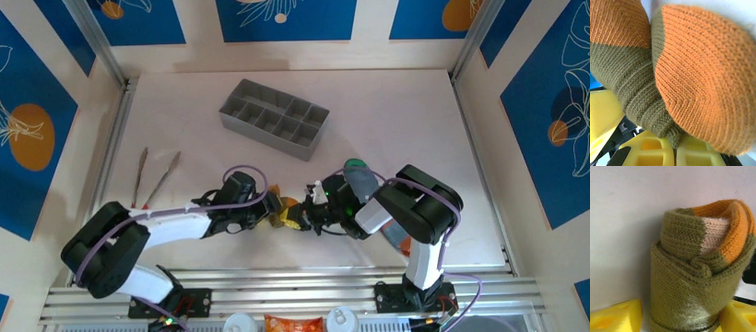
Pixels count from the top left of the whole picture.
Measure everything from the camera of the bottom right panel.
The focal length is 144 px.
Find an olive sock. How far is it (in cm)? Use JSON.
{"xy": [692, 285], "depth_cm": 6.2}
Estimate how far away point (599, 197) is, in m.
0.068
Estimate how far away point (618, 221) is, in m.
0.076
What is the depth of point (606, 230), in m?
0.073
